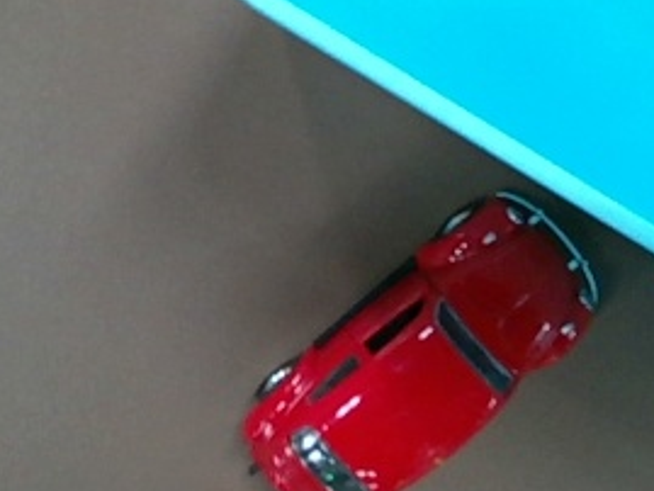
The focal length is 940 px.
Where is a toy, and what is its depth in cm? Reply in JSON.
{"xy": [426, 385], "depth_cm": 25.0}
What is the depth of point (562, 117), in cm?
27.3
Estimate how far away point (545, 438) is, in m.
0.28
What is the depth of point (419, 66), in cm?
27.1
